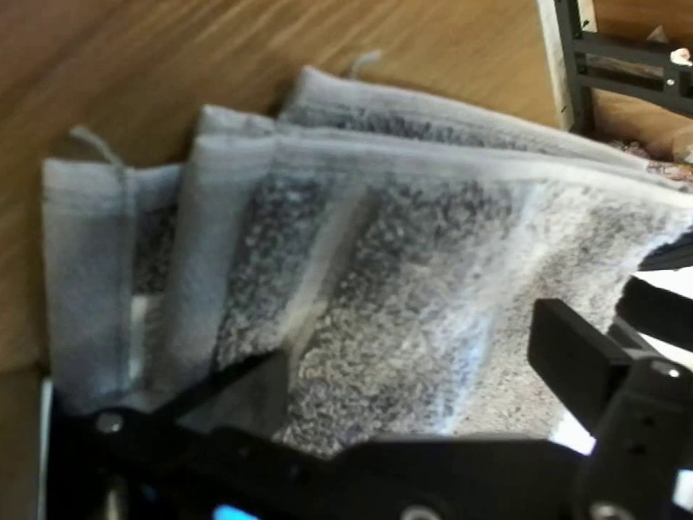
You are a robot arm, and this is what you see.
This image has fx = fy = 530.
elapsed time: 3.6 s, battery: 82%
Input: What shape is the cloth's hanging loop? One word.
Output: Loop
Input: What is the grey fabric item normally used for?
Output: Drying or wiping things
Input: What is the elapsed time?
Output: 3.6 s
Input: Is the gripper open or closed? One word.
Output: Open
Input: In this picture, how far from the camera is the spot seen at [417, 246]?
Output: About 13.8 centimeters
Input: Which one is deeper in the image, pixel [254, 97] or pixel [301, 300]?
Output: Pixel [301, 300]
